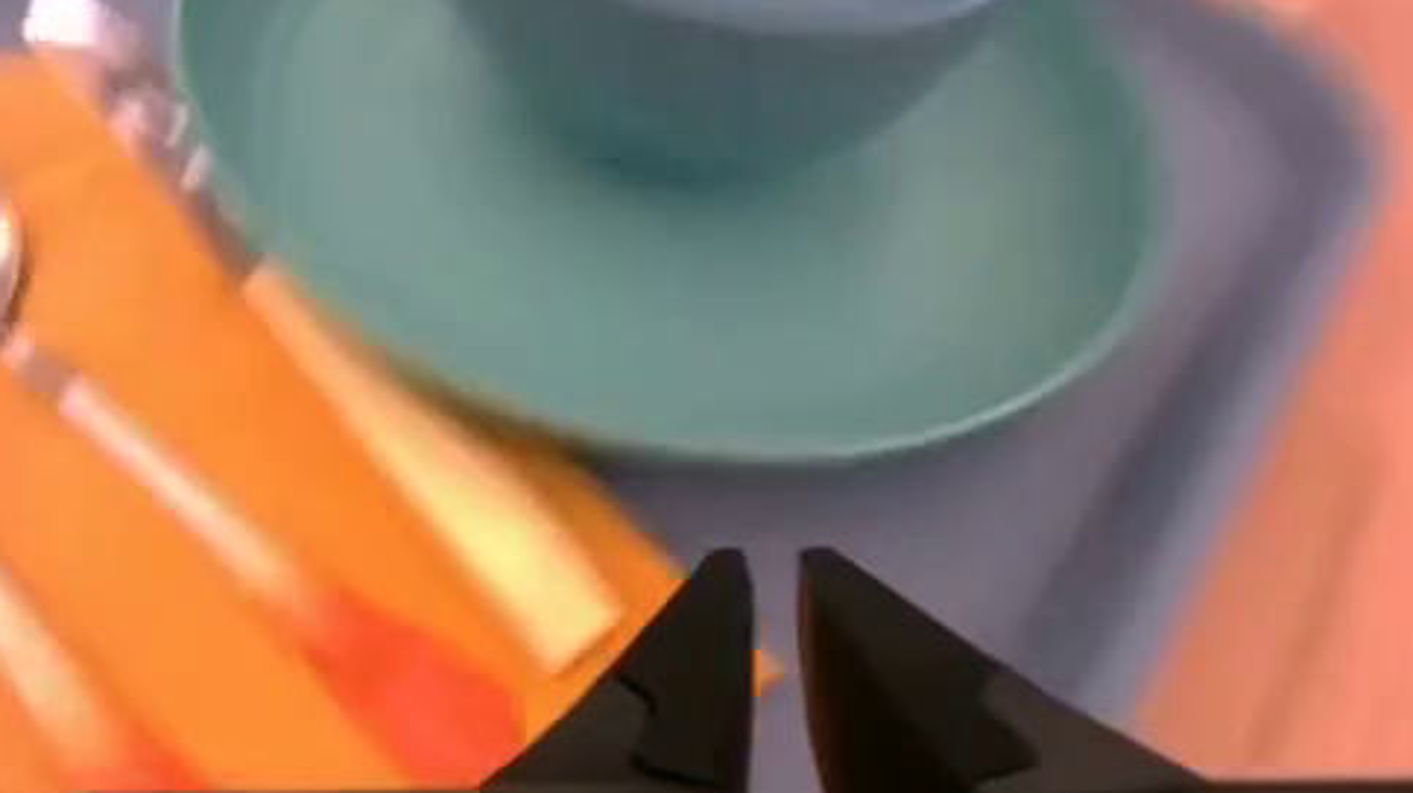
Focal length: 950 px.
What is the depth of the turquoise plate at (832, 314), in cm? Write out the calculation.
Real size ≈ 22.6 cm
Opposite edges: (197, 119), (1153, 257)
Size in the image = √((1153 - 197)² + (257 - 119)²) = 966 px
Distance = focal length × real size / size in the image = 950 × 22.6 / 966 = 22.2 cm
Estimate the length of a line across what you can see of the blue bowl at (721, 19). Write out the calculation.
Real size ≈ 11.3 cm
Opposite edges: (469, 26), (984, 26)
Size in the image = 984 - 469 = 515 px
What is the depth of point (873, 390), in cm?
22.5
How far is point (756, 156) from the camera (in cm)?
22.4
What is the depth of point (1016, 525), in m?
0.22
